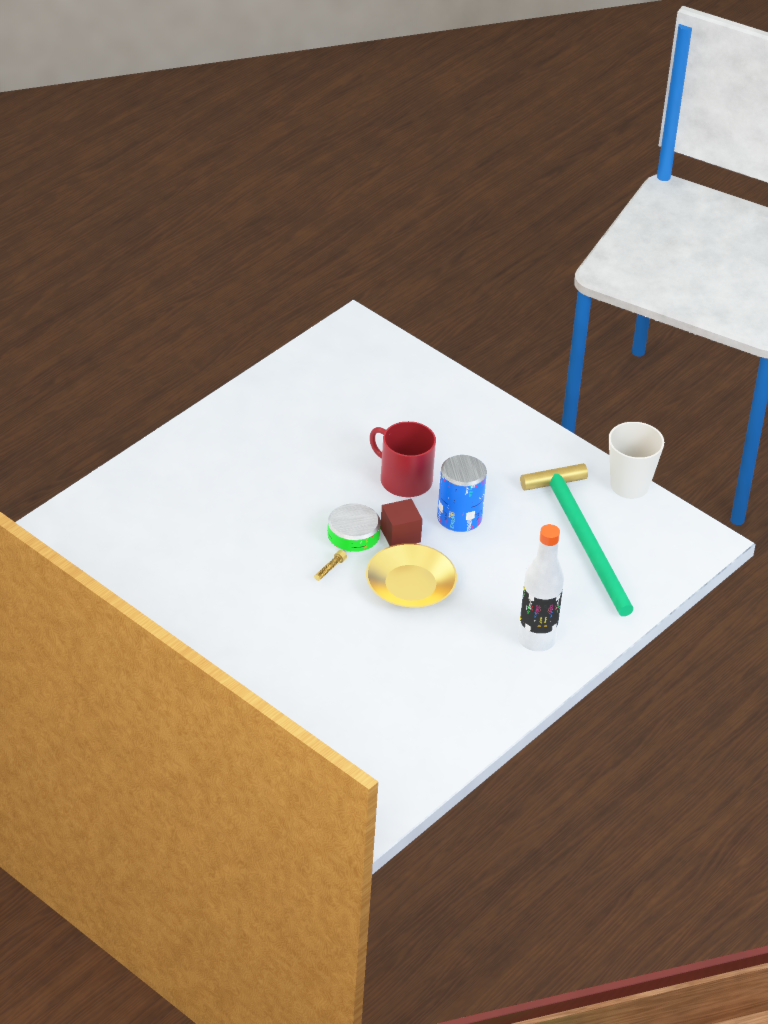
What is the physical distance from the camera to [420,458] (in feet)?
14.68

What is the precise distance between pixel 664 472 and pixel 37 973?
1.74 m

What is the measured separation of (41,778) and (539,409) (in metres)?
1.64

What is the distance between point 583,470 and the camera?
4560 millimetres

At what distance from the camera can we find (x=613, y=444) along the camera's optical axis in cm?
453.5

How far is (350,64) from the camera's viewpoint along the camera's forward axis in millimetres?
6598

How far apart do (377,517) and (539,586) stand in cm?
36.5

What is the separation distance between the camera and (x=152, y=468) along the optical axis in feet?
14.92

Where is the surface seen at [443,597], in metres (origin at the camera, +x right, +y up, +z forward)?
(0.094, -0.134, 4.331)

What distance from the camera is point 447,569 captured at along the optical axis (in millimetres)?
4385

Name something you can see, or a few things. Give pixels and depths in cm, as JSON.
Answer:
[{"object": "cup", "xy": [633, 458], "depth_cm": 447.1}, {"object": "bottle", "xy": [542, 594], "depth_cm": 419.9}]

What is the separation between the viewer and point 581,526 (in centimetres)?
446.0

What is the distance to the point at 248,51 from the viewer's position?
21.606 ft

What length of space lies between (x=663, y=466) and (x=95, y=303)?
4.171ft

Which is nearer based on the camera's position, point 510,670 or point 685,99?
point 510,670

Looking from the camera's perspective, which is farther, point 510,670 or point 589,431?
point 589,431

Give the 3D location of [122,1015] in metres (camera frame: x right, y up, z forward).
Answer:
(-0.432, -0.832, 4.552)

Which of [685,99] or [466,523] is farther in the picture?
[685,99]
